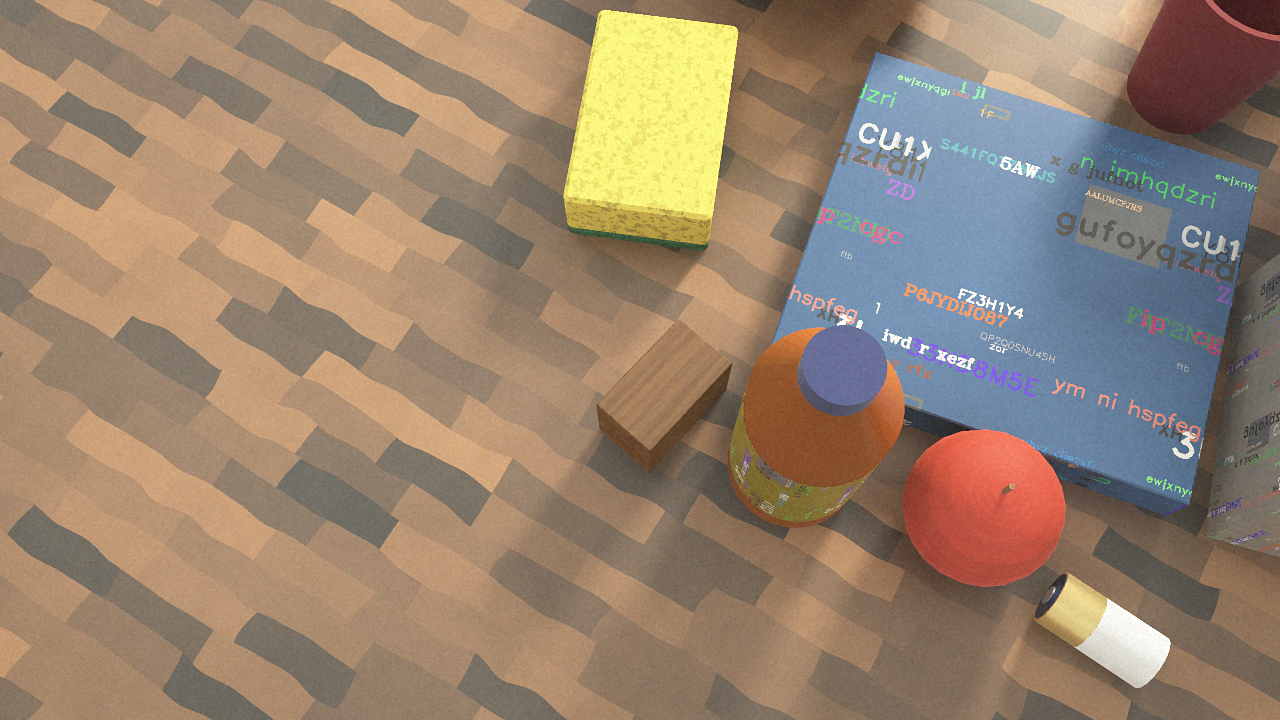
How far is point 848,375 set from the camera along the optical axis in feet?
1.26

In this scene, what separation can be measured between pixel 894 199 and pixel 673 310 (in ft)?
0.40

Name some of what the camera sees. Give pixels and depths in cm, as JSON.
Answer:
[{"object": "sponge", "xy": [651, 130], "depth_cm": 53.9}, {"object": "bottle", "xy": [813, 424], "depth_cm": 40.3}]

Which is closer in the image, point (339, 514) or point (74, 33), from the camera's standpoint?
point (339, 514)

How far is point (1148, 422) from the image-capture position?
0.50 meters

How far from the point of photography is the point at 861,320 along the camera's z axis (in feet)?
1.70

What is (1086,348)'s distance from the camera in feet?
1.68

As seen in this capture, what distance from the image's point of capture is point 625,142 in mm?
537

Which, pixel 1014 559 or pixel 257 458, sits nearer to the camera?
pixel 1014 559

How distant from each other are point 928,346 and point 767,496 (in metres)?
0.11

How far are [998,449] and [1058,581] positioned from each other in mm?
76

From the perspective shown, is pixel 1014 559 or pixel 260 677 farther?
pixel 260 677

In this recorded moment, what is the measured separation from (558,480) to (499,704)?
0.10m

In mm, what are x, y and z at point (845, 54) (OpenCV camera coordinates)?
(112, -166, 597)

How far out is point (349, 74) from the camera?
1.947 feet

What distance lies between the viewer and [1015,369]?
510 mm

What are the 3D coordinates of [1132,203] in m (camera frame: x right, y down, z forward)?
(0.241, -0.077, 0.538)

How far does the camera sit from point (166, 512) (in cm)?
51.5
